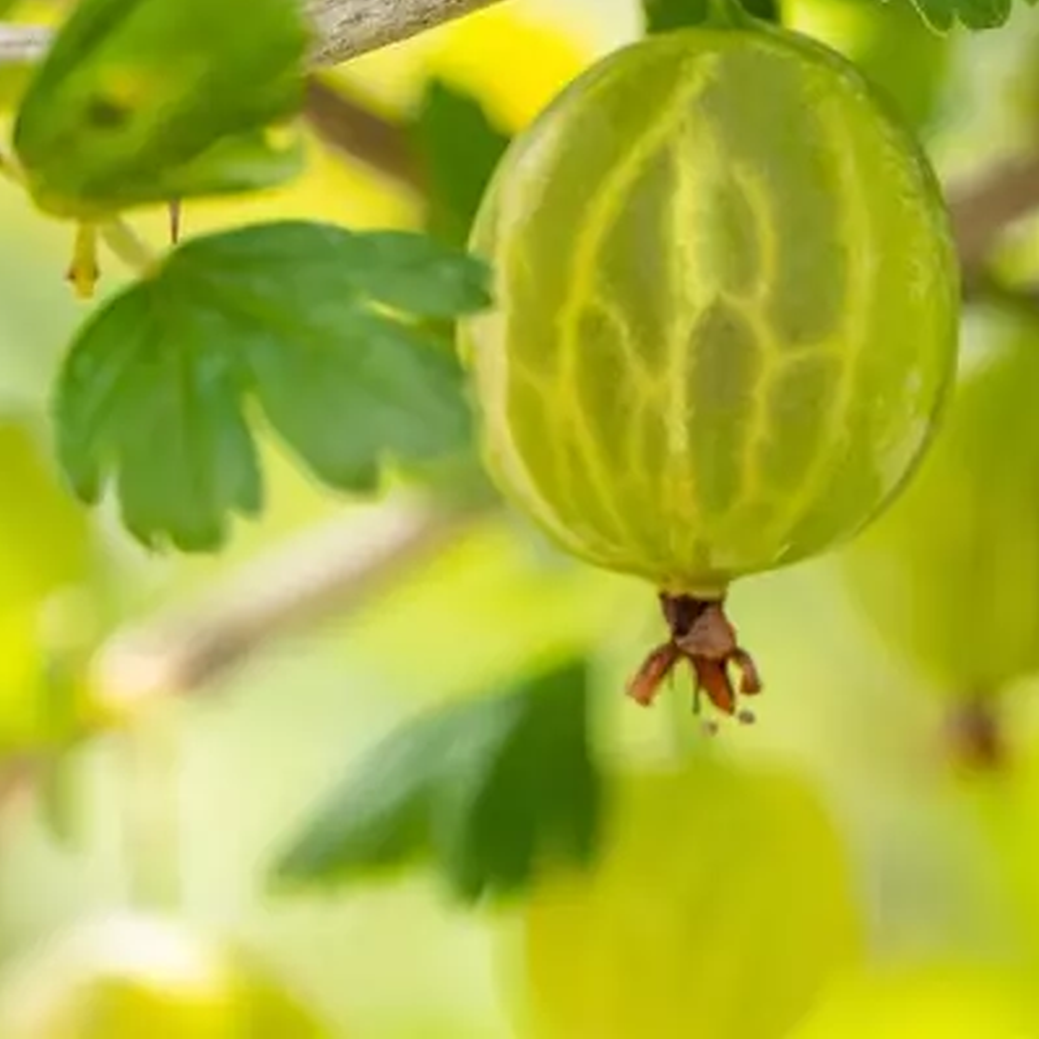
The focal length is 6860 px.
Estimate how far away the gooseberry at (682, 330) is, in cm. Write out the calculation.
Edges: (725, 26), (725, 716)
Actual size ≈ 3.1 cm
Size in the image = 716 − 26 = 690 px
Depth = focal length × actual size / size in the image = 6860 × 3.1 / 690 = 30.8 cm
